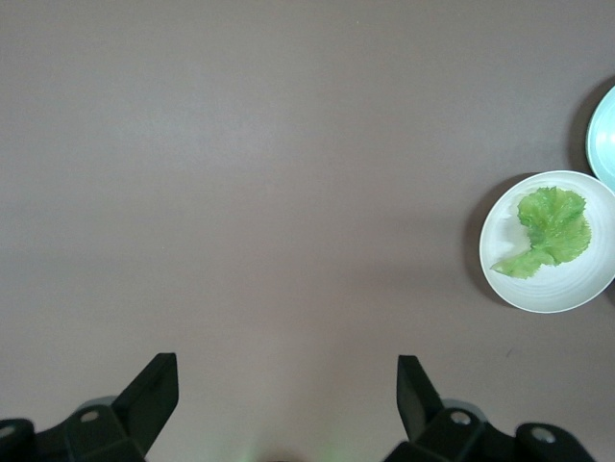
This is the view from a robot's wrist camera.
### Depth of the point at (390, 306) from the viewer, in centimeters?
63.0 centimeters

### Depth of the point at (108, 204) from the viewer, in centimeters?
61.9 centimeters

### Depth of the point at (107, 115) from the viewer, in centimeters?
59.3 centimeters

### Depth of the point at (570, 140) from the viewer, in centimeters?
57.1 centimeters

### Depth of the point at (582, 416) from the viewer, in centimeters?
65.0 centimeters

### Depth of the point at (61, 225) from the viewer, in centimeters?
62.9 centimeters

